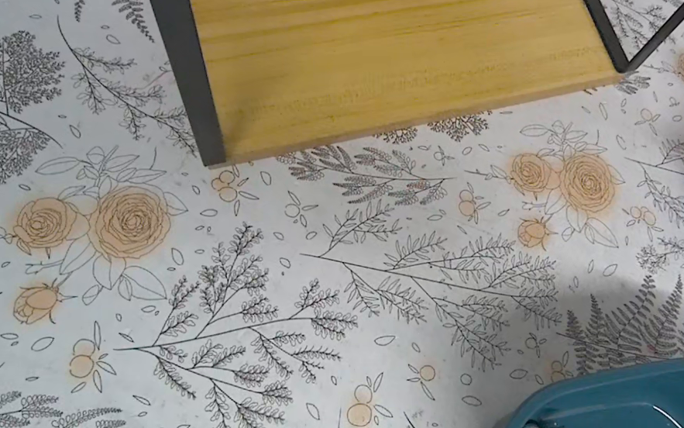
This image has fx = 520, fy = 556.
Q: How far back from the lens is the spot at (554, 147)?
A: I'd estimate 33.3 cm.
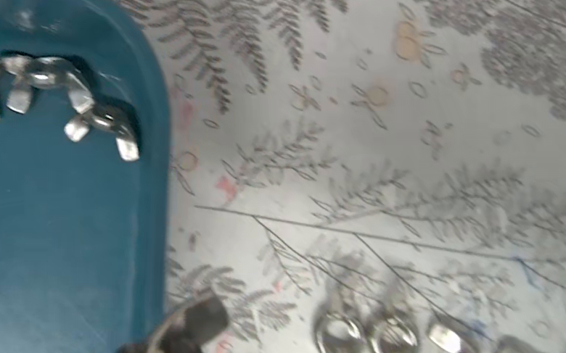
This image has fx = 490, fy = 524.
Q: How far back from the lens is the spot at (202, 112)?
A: I'd estimate 21.7 cm.
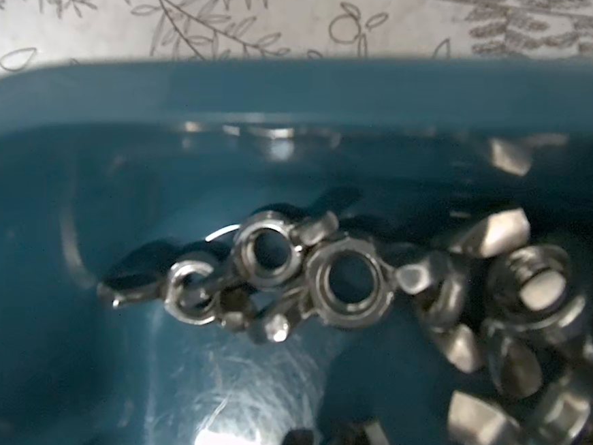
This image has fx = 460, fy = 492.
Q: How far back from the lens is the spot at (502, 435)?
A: I'd estimate 9.0 cm.
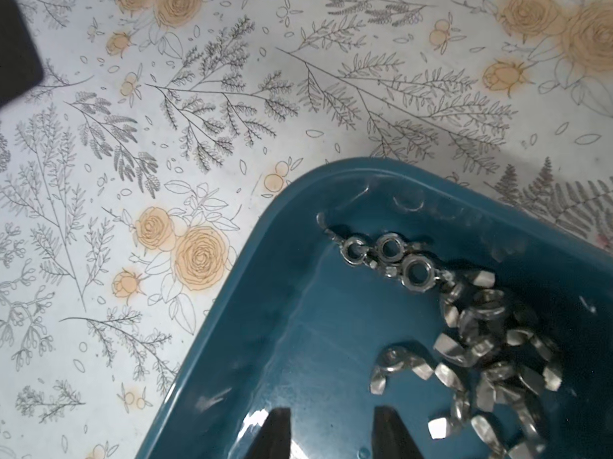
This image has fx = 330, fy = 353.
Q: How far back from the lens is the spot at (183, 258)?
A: I'd estimate 22.3 cm.
